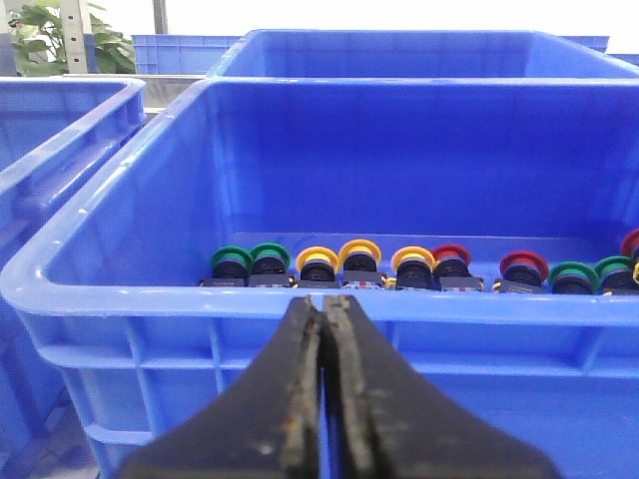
Looking through the camera, the spot at pixel (576, 190) is about 48.4 cm away.
Comparing how far the spot at pixel (465, 440) and the spot at pixel (580, 272) are from the camera, the farther is the spot at pixel (580, 272).
Of the two, the spot at pixel (57, 287) and the spot at pixel (372, 162), the farther is the spot at pixel (372, 162).
The spot at pixel (379, 406) and the spot at pixel (372, 162) are 41.2 cm apart.
